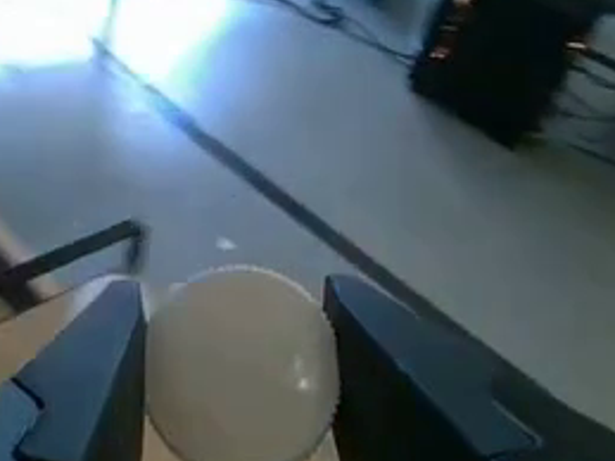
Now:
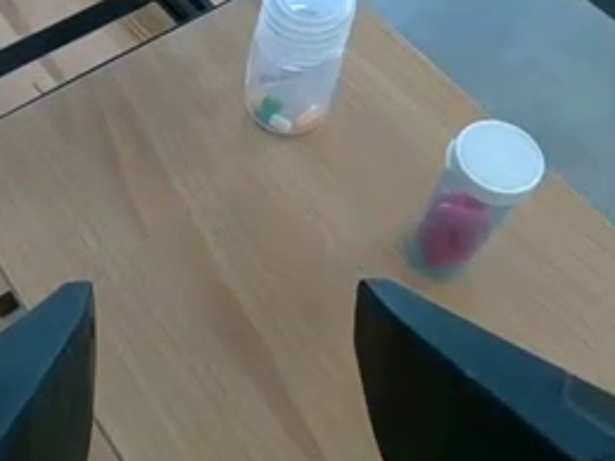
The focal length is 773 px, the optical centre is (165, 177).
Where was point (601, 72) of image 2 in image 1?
hidden
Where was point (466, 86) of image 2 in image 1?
hidden
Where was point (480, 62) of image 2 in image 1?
hidden
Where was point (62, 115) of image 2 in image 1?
out of view
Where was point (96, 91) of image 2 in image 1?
out of view
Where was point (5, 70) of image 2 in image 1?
out of view
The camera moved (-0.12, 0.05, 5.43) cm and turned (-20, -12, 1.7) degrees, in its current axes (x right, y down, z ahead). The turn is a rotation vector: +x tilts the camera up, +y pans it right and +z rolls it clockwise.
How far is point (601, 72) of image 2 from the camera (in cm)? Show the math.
Same point in image 1: hidden, so can't triangulate
Estimated depth ~ 163.0 cm
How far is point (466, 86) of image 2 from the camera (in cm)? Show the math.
Same point in image 1: hidden, so can't triangulate
Estimated depth ~ 160.6 cm
